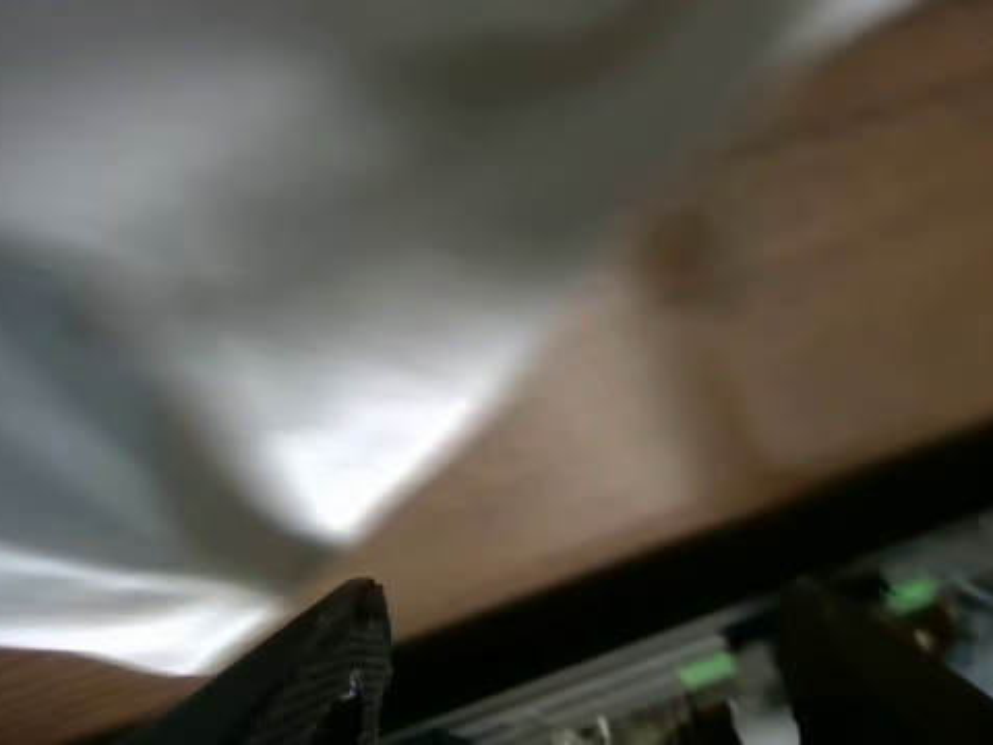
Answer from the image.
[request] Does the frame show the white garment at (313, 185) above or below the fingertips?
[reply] Above.
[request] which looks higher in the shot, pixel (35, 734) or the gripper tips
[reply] The gripper tips.
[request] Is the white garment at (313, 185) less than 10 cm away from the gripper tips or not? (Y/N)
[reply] Y.
